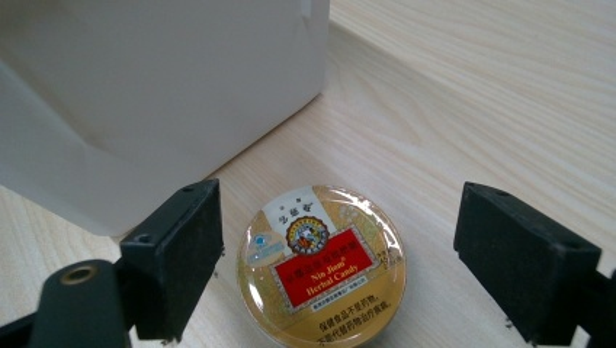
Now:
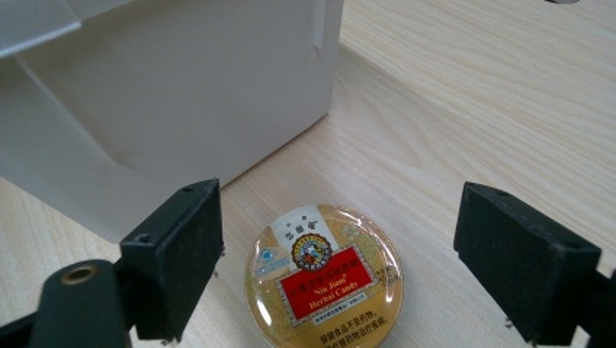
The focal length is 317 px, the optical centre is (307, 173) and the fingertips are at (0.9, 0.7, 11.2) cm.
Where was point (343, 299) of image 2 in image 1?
[342, 284]
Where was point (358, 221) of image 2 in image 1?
[355, 201]
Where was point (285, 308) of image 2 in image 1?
[281, 295]
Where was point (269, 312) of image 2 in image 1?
[264, 300]
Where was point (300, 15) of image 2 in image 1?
out of view
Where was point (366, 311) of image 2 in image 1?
[368, 295]
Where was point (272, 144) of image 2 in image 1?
[262, 126]
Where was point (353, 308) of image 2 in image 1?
[354, 292]
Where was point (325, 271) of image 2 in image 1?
[322, 256]
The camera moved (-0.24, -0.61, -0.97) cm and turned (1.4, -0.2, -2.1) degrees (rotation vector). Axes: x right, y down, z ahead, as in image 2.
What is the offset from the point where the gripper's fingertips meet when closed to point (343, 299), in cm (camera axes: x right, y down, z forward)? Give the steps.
Same point in image 1: (342, 284)
Lens distortion: small
With the camera's turn undone = (342, 284) rotated by (-1.4, 0.2, 2.1) degrees = (339, 294)
Disparity in y = 294 − 299 = -5 px, too small to triangulate
Depth by eye ≈ 13.3 cm
Right of the camera = (x − centre x) × depth ÷ focal length = (343 − 307) × 13.3 ÷ 317 = 1.5 cm
Down from the camera = (y − centre y) × depth ÷ focal length = (299 − 173) × 13.3 ÷ 317 = 5.3 cm
From the fingertips = (right, down, depth) − fingertips = (1.5, 5.3, 13.3) − (0.9, 0.7, 11.2) = (0.6, 4.6, 2.1) cm
Between the fingers? no
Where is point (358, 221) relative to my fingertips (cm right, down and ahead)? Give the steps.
Same point in image 1: (355, 201)
Lens distortion: small
With the camera's turn undone = (355, 201) rotated by (-1.4, 0.2, 2.1) degrees = (355, 211)
Disparity in y = 211 − 221 = -10 px
Pixels from centre = 211 − 173 = 38 px
Depth = (focal length × move down − pixels from centre × move ahead) ÷ disparity = (317 × (-0.61) − 38 × (-0.97)) ÷ (-10) = (-193.37 − (-36.86)) ÷ (-10) = -156.51 ÷ (-10) = 15.7 cm
Right of the camera = (x − centre x) × depth ÷ focal length = (358 − 307) × 15.7 ÷ 317 = 2.5 cm
Down from the camera = (y − centre y) × depth ÷ focal length = (221 − 173) × 15.7 ÷ 317 = 2.4 cm
From the fingertips = (right, down, depth) − fingertips = (2.5, 2.4, 15.7) − (0.9, 0.7, 11.2) = (1.6, 1.7, 4.5) cm
Between the fingers? no
